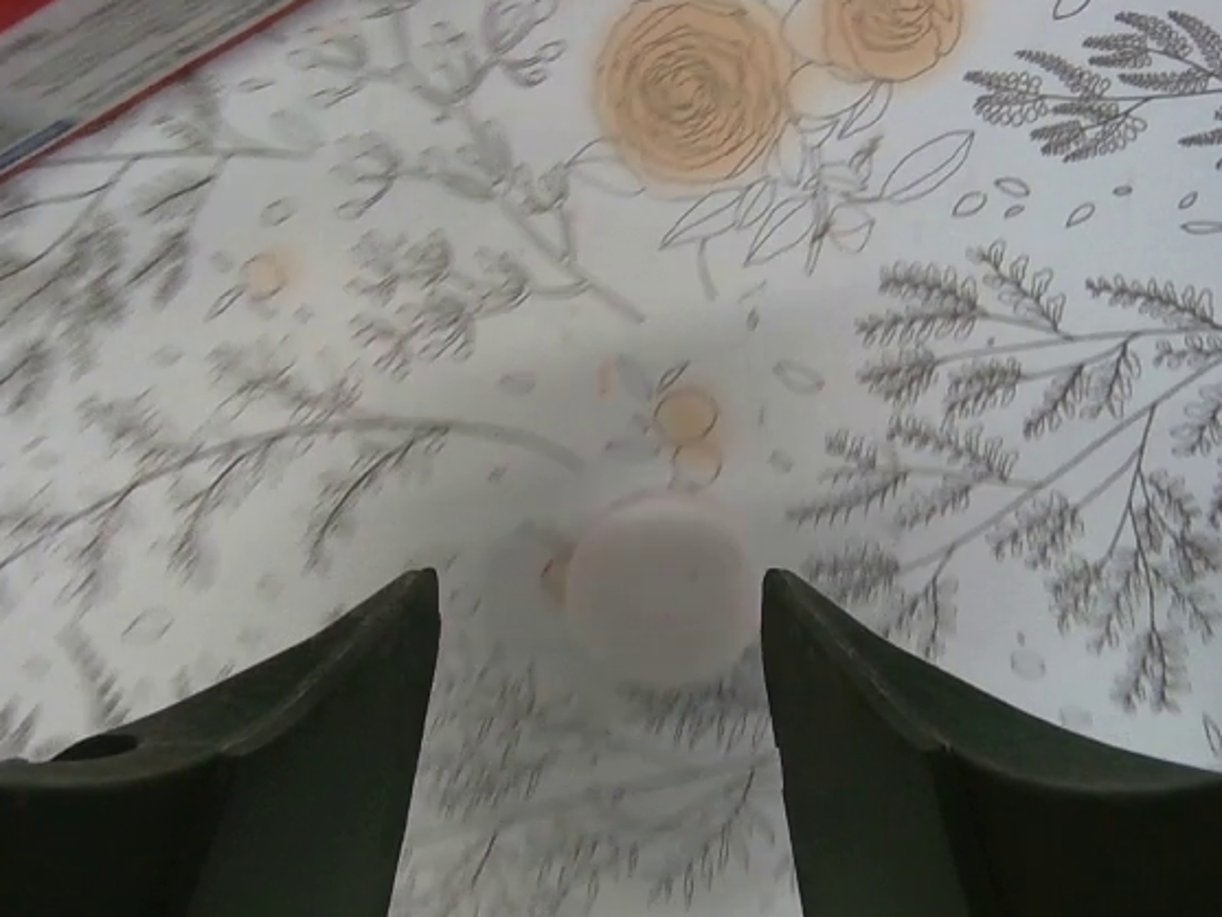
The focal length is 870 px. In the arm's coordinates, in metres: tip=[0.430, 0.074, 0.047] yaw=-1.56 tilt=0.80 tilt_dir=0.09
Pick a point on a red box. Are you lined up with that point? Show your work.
Red box: at (31, 42)
Where the gripper would land if it went straight down: (613, 560)
Gap right in the picture ≈ -0.095 m
Gap up in the picture ≈ 0.092 m
Picture right, in the arm's axes = (cos(yaw), sin(yaw)) = (cos(-1.56), sin(-1.56)) = (0.011, -1.000)
Picture up, in the arm's axes = (-sin(yaw), cos(yaw)) = (1.000, 0.011)
Move = gap right * picture right + gap up * picture up = -0.095 * (0.011, -1.000) + 0.092 * (1.000, 0.011) = (0.091, 0.096) m
Goal = tip + move = (0.430, 0.074) + (0.091, 0.096) = (0.521, 0.170) m
Length of the move = sqrt(0.091^2 + 0.096^2) = 0.132 m
Lined up (within 0.02 m)? 0.132 >= 0.02, so no
